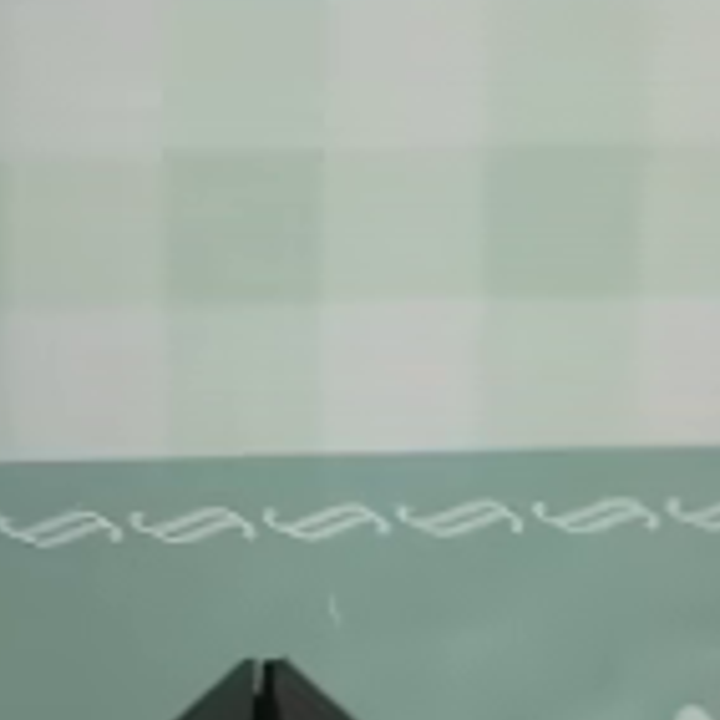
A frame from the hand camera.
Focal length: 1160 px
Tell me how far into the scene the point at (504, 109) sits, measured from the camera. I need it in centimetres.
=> About 30.8 cm.
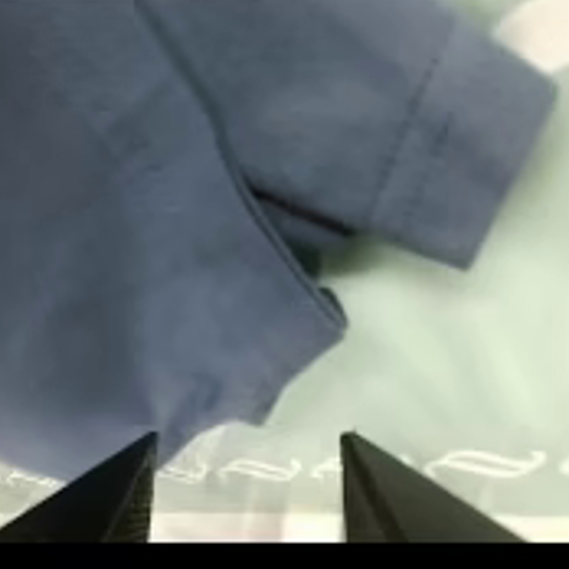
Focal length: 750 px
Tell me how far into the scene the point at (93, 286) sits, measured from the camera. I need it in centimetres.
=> About 19.3 cm.
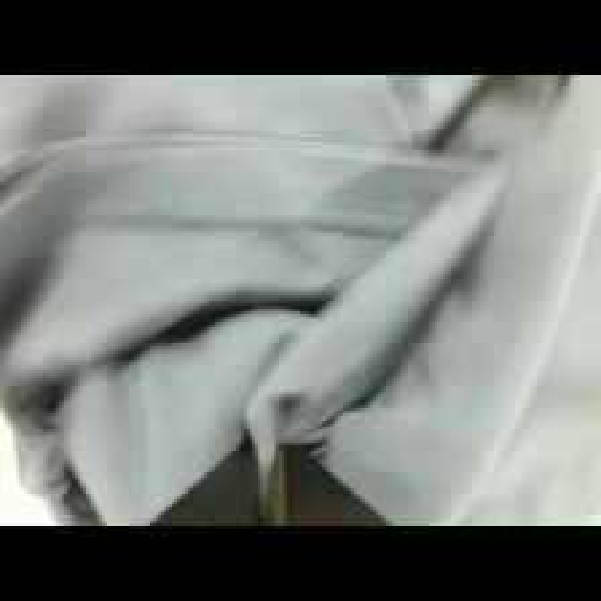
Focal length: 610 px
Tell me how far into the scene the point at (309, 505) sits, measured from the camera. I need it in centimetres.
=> About 14.2 cm.
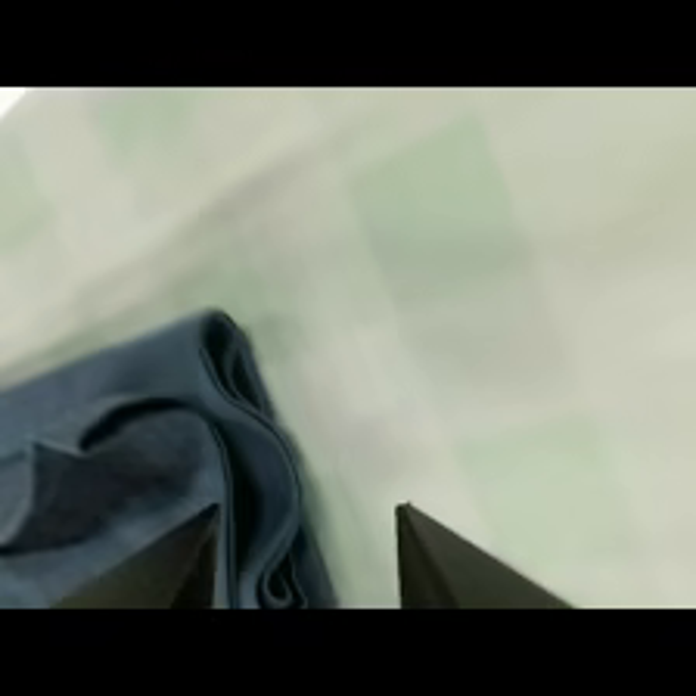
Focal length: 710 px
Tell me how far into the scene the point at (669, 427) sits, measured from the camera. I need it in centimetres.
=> About 17.3 cm.
